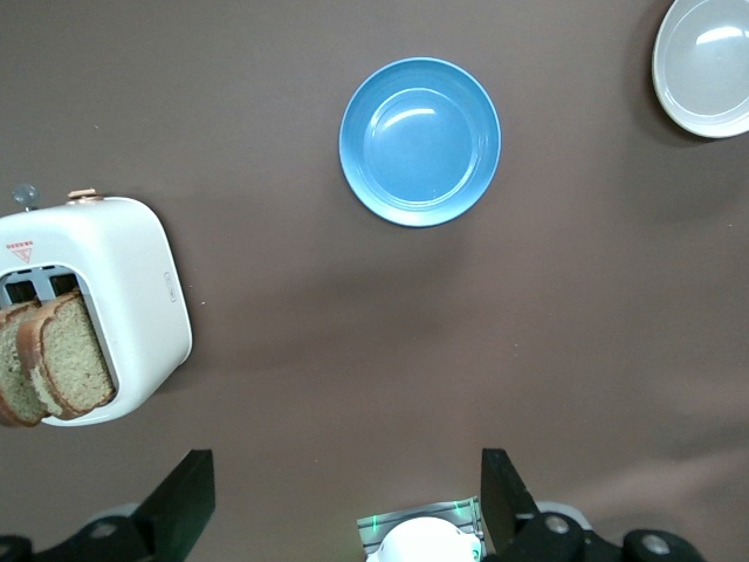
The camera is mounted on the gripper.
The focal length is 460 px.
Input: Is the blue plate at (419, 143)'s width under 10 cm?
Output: nope
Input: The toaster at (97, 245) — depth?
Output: 43 cm
